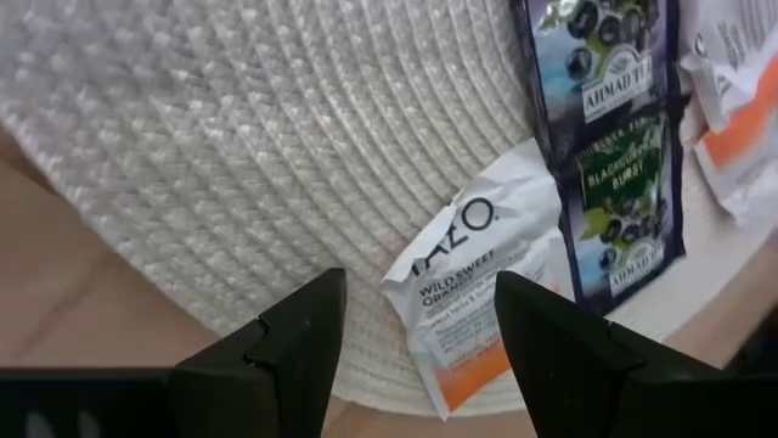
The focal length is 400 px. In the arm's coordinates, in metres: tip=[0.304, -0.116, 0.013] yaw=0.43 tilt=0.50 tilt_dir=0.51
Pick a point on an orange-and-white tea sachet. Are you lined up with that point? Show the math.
Orange-and-white tea sachet: at (468, 303)
Where the gripper would land: (408, 277)
Error right in the picture ≈ 0.024 m
Error up in the picture ≈ -0.015 m
Picture right, in the arm's axes = (cos(yaw), sin(yaw)) = (cos(0.43), sin(0.43)) = (0.909, 0.417)
Picture up, in the arm's axes = (-sin(yaw), cos(yaw)) = (-0.417, 0.909)
Move = error right × picture right + error up × picture up = 0.024 × (0.909, 0.417) + (-0.015) × (-0.417, 0.909) = (0.028, -0.004) m
New position = tip + move = (0.304, -0.116) + (0.028, -0.004) = (0.332, -0.120) m
Length of the move = √(0.028² + (-0.004)²) = 0.028 m
Lined up (within 0.02 m)? 0.028 ≥ 0.02, so no
